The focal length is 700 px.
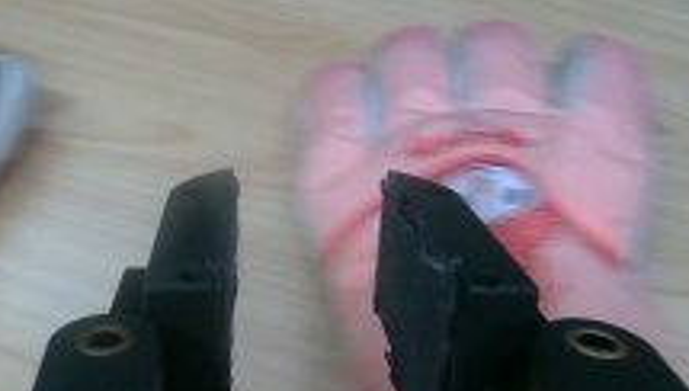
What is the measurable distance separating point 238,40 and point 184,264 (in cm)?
21.4

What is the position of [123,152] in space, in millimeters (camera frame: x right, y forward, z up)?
(-79, 241, 16)

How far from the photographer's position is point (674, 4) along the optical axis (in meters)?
0.320

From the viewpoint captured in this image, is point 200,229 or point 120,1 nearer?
point 200,229

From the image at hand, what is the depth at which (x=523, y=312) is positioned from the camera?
7.8cm

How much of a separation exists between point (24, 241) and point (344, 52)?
5.60 inches

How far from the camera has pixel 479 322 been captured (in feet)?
0.255

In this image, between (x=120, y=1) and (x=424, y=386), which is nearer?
(x=424, y=386)

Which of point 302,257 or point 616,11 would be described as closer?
point 302,257

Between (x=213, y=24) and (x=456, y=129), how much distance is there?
0.128m

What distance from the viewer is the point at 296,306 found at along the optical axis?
21.7cm

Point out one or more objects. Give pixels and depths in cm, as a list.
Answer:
- pink glove (504, 107): 21.1 cm

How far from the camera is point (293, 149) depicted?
0.251m

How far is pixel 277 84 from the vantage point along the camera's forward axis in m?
0.268

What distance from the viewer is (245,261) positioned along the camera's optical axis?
0.732ft

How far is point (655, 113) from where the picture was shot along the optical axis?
28.2cm

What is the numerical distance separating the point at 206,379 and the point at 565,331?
0.038 meters

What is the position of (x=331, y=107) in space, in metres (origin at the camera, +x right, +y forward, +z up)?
(-0.005, 0.229, 0.029)
